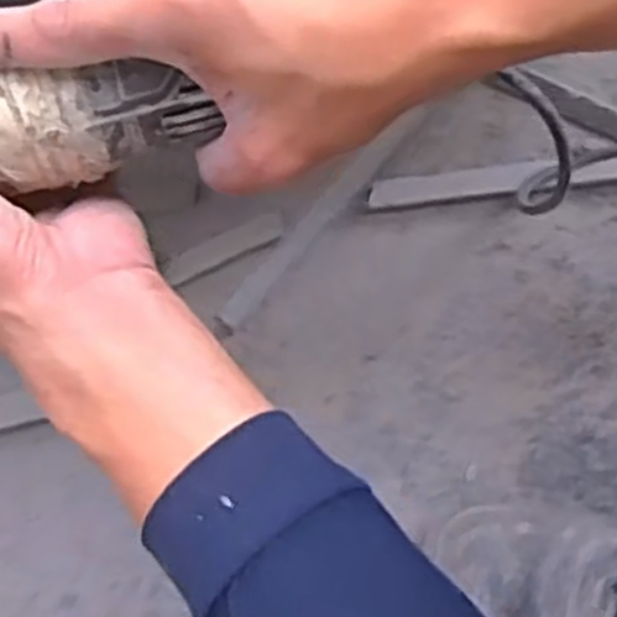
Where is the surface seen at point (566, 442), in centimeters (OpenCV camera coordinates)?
(17.1, 8.8, 65.5)

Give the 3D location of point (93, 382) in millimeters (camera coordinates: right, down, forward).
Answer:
(-75, 26, 342)

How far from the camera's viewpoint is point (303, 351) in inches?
26.35

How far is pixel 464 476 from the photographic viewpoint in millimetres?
651

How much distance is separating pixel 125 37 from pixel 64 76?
3.0cm

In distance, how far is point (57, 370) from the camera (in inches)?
13.43

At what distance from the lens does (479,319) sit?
2.214 ft

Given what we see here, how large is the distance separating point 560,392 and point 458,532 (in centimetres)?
13.0

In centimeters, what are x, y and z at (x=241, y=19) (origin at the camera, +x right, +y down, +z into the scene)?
(-2.2, -9.3, 31.6)

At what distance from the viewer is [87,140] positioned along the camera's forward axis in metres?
0.357

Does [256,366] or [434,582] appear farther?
[256,366]

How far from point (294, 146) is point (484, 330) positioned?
363 millimetres

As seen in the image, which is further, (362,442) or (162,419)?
(362,442)

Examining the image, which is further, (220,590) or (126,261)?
(126,261)

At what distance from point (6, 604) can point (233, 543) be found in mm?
373

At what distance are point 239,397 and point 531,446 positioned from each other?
35.4 centimetres

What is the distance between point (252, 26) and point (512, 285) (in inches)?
15.73

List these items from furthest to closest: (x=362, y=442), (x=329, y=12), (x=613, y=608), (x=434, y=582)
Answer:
(x=362, y=442)
(x=613, y=608)
(x=434, y=582)
(x=329, y=12)

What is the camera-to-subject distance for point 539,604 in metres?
0.577

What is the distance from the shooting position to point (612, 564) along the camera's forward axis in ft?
1.873

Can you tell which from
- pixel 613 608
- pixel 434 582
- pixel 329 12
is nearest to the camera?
pixel 329 12

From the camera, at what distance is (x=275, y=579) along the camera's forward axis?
325mm

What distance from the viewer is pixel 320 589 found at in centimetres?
32.8
